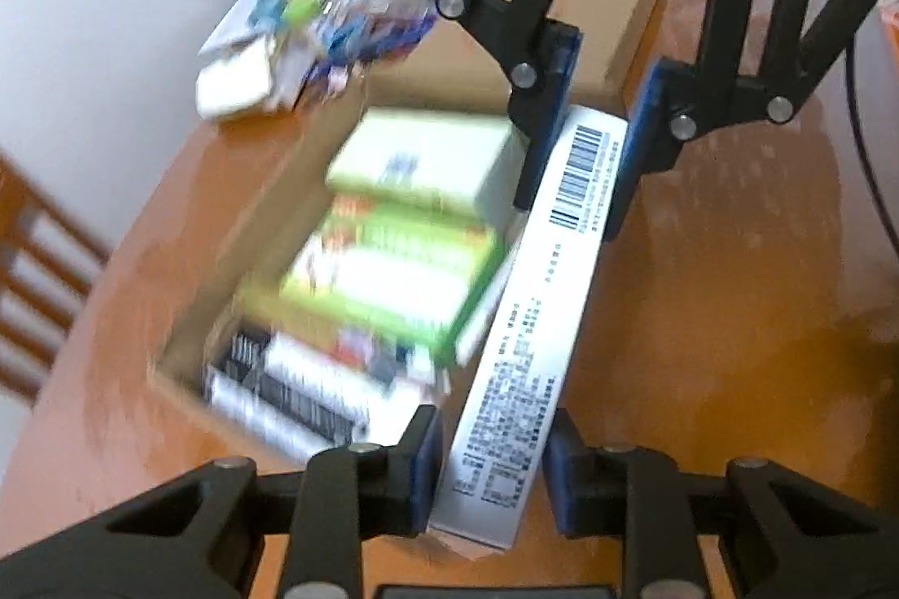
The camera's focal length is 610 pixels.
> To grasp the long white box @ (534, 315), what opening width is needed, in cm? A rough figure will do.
roughly 2 cm
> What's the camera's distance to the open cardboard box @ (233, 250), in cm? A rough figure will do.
roughly 40 cm
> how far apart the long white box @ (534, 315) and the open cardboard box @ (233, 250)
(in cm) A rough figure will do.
roughly 32 cm
